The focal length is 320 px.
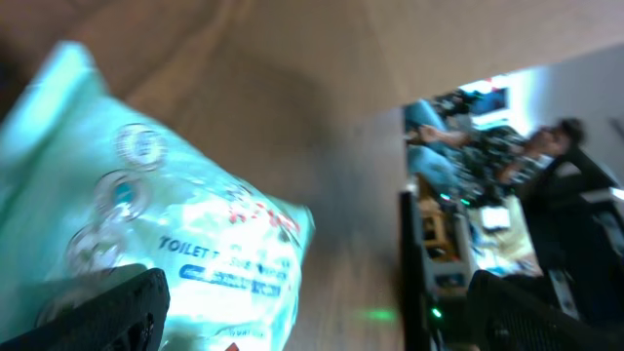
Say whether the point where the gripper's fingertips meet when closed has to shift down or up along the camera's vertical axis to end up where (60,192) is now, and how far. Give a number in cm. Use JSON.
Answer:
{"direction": "up", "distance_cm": 3.0}

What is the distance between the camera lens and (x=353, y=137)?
0.381m

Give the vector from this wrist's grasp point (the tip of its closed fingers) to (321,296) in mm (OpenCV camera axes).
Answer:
(6, 52, 130)

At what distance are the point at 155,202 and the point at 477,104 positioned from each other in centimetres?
261.6

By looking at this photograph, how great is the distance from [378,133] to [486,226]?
4.574 feet

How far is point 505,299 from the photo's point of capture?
3.10 inches

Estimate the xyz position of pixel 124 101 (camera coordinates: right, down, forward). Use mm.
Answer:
(-73, -28, 121)

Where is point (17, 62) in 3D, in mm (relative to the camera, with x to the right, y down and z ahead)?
(-88, -33, 92)

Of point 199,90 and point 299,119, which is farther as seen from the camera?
point 299,119

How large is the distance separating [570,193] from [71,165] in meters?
0.323

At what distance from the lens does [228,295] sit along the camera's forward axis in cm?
11.3

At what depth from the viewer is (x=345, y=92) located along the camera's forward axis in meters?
0.393

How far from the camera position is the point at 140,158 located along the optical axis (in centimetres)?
9.1

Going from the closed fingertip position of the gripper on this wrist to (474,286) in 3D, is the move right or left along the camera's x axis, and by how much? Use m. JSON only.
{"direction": "right", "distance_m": 0.048}

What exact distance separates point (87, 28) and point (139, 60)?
0.067ft

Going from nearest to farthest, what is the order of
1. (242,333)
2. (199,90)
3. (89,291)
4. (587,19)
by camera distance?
(89,291) < (242,333) < (199,90) < (587,19)

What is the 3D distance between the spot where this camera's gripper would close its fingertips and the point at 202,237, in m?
0.040

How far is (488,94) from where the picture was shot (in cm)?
239.4

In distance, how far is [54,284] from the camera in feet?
0.233

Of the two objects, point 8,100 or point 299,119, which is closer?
point 8,100

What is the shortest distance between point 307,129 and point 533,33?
65.3 cm

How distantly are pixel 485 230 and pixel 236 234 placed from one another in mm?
1771

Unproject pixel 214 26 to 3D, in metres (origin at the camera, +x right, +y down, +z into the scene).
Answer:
(-0.058, -0.086, 0.183)

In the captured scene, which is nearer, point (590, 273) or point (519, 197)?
point (590, 273)

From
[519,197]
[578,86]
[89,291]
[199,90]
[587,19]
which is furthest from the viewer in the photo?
[578,86]

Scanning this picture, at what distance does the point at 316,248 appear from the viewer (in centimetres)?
23.5

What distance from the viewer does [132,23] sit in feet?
0.431
